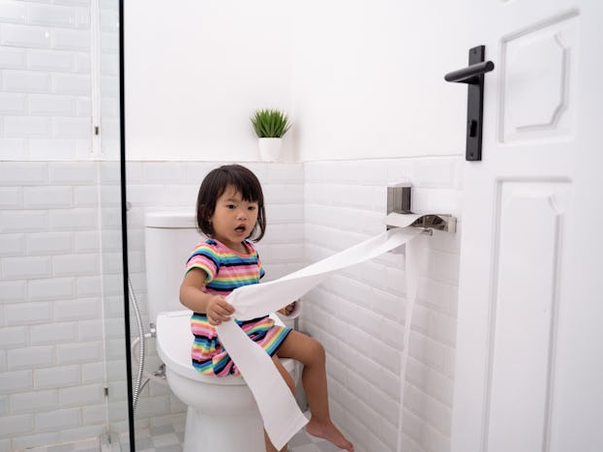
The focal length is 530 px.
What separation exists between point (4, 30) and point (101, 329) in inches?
48.5

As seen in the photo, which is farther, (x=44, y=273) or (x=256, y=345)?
(x=44, y=273)

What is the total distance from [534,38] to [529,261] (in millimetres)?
484

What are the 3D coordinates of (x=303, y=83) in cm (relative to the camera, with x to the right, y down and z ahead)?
(1, -65, 241)

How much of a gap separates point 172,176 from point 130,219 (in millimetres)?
248

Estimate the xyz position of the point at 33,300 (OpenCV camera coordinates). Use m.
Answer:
(-1.06, 0.29, 2.11)

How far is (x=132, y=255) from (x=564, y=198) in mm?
1674

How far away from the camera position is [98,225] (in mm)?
2172

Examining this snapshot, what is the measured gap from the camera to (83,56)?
7.12ft

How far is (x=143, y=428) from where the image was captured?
90.1 inches

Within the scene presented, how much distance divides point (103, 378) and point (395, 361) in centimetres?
124

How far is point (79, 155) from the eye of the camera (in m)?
2.19

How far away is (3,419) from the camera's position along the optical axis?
2.11 meters

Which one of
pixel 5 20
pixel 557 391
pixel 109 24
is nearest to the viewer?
pixel 557 391

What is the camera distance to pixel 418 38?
1596 millimetres

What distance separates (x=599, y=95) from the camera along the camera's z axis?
0.99 m

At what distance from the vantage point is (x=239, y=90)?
2430 millimetres

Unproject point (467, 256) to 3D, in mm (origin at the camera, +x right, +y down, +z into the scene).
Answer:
(425, 79, 1349)

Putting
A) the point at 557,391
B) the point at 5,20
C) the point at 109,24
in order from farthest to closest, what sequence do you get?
the point at 5,20 → the point at 109,24 → the point at 557,391

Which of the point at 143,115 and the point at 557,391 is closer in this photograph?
the point at 557,391

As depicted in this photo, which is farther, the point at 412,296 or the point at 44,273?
the point at 44,273

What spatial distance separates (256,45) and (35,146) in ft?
3.44

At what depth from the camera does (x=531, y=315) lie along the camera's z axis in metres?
1.15
